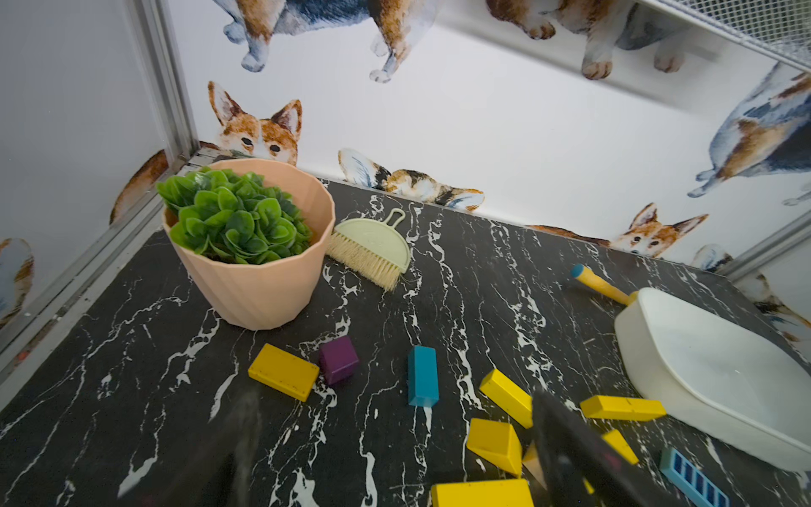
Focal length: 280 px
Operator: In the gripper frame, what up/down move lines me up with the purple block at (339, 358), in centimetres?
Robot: 12.7 centimetres down
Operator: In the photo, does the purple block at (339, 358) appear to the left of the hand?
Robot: yep
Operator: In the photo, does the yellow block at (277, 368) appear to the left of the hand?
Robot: yep
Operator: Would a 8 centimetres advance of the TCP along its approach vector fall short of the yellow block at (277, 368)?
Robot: yep
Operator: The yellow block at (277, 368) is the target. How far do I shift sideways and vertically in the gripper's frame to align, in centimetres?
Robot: 11.4 centimetres left / 13.1 centimetres down
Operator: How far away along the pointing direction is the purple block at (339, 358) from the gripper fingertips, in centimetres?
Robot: 13.9 centimetres
